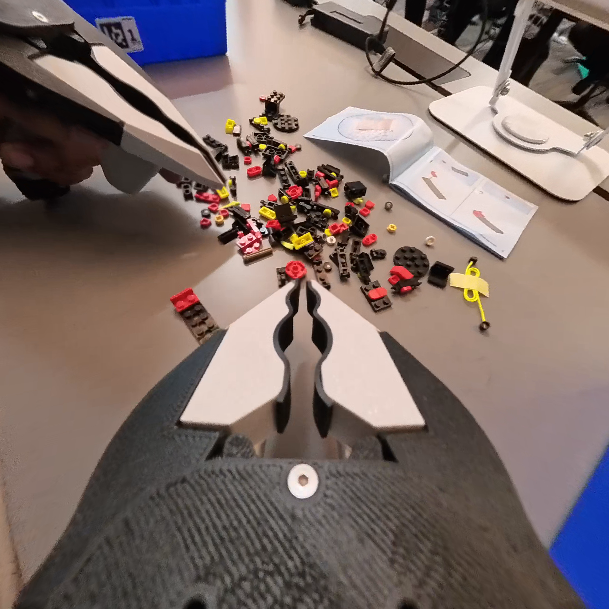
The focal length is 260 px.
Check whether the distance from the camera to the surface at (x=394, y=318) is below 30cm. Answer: yes
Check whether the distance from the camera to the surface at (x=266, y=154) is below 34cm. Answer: yes
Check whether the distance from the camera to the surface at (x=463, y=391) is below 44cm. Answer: yes
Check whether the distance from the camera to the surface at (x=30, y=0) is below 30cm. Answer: yes
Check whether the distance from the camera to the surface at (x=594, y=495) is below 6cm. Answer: no
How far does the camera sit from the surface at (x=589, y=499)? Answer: 0.148m
